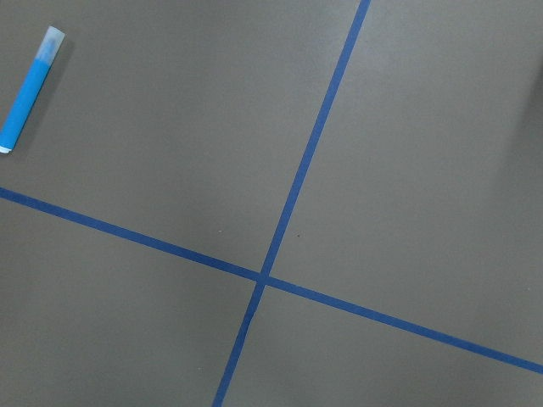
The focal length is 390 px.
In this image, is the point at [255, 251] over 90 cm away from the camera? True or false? false
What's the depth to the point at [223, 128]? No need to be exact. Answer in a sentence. It's about 41 cm away.
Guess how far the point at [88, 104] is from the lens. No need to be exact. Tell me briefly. 40 cm or so.
